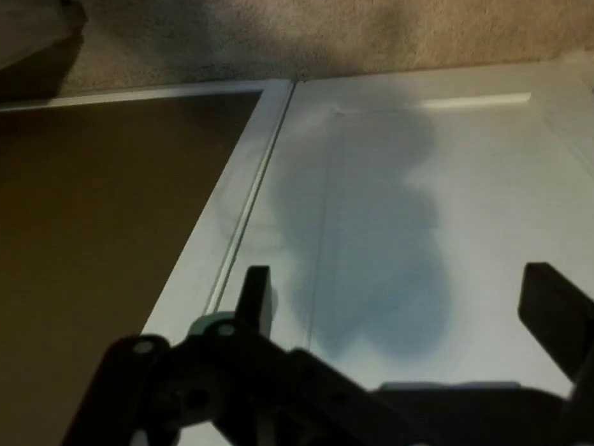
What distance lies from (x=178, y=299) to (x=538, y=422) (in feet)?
1.518

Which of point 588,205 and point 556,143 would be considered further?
point 556,143

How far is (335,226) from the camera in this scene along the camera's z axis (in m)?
0.605

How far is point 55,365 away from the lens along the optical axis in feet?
1.553

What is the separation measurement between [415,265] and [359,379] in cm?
16.3

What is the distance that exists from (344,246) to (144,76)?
955 millimetres

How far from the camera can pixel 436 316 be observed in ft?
1.504

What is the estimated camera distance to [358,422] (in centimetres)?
7.6

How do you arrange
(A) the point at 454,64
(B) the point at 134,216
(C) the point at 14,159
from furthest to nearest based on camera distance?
(A) the point at 454,64, (C) the point at 14,159, (B) the point at 134,216

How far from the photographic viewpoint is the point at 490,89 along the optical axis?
96.5cm

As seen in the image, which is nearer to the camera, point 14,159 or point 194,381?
point 194,381

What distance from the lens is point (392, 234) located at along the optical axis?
22.71 inches

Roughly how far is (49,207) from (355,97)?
2.115 feet

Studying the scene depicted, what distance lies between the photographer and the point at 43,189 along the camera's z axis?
2.767ft

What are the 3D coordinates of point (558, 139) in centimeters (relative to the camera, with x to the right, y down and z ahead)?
(41.8, -13.3, 73.7)

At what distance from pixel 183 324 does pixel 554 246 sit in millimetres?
414

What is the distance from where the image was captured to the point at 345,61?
1.195 metres

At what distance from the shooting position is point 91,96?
1313 mm

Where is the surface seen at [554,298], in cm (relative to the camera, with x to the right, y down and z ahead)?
(7.6, 2.2, 13.6)

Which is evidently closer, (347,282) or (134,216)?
(347,282)

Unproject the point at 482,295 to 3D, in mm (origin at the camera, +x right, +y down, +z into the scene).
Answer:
(190, 74, 473)

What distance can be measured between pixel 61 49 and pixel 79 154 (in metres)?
0.480

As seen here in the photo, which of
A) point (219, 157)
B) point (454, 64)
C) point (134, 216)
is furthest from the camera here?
point (454, 64)
